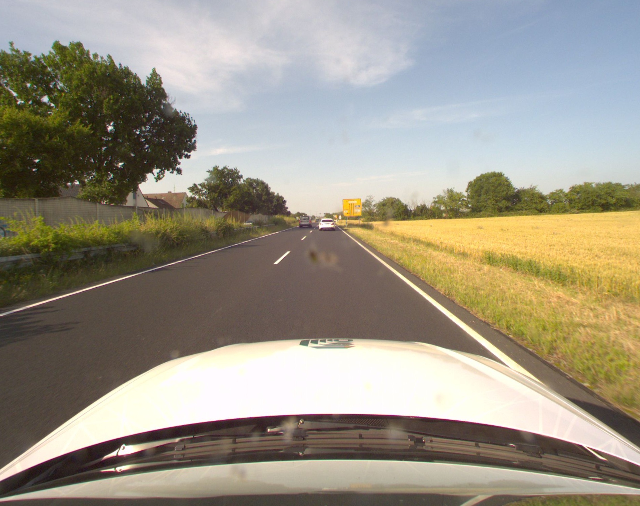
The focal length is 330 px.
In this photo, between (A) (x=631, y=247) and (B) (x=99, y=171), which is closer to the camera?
(A) (x=631, y=247)

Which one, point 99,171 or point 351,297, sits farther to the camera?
point 99,171

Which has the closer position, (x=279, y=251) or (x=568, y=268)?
(x=568, y=268)

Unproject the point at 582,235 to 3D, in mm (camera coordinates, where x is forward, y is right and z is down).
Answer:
(21851, 17600, -1184)

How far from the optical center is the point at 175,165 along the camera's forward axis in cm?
3791

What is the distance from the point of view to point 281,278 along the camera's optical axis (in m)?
8.46

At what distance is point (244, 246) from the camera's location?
18122 mm

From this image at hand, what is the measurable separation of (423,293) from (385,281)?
1396 millimetres

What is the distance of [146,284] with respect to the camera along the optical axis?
7940 millimetres

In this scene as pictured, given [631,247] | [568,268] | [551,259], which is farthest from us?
[631,247]

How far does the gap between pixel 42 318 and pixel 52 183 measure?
28367 millimetres

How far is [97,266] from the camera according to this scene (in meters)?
10.00

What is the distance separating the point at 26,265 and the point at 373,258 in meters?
9.95

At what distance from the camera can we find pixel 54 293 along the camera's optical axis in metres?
7.24

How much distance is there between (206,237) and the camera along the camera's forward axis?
2029 centimetres

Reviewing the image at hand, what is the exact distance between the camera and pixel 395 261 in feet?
37.9

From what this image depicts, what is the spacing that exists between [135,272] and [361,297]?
7.00 metres

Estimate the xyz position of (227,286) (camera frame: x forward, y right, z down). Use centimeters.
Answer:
(764, -211, 72)

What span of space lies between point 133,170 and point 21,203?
14573 mm

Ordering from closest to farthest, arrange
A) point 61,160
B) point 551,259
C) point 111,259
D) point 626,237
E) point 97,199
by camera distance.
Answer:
point 111,259, point 551,259, point 626,237, point 61,160, point 97,199

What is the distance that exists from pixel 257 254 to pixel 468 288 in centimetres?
961

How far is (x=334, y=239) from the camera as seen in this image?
23.2 m

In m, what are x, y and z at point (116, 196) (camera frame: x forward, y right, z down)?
(35.67, -22.42, -6.21)
